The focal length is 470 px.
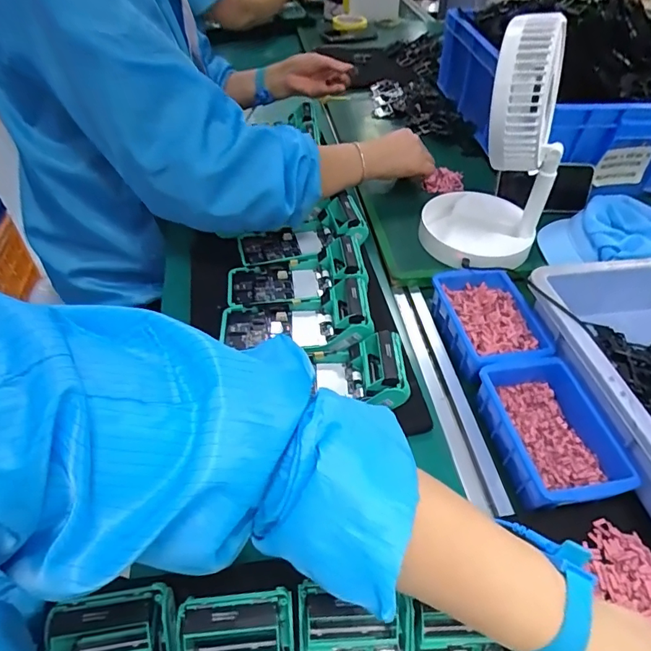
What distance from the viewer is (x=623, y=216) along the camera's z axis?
0.67 meters

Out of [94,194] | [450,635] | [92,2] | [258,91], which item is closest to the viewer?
[450,635]

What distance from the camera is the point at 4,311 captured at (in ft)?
0.64

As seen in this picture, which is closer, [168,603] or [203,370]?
[203,370]

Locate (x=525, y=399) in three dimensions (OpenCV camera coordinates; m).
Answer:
(0.213, 0.079, 0.503)

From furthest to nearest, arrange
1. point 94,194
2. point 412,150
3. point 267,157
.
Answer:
1. point 412,150
2. point 94,194
3. point 267,157

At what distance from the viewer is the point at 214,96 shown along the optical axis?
20.81 inches

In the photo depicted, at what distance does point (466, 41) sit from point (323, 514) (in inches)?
36.47

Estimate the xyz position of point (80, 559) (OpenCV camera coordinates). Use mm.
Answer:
(-107, 102, 206)

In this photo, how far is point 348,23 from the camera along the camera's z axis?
46.51 inches

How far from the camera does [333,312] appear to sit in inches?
21.54

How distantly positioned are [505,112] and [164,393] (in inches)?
17.38

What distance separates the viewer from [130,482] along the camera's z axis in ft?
0.70

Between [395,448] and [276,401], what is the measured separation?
0.08 m

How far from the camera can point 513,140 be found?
0.50m

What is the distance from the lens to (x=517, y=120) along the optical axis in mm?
491

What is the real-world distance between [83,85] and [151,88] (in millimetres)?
88

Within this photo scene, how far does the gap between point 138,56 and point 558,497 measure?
1.819ft

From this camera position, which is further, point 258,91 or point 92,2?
point 258,91

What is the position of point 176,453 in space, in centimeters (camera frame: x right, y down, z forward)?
(-7.1, 6.1, 22.5)

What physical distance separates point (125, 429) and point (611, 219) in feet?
2.28

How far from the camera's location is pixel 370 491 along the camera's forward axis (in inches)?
9.80
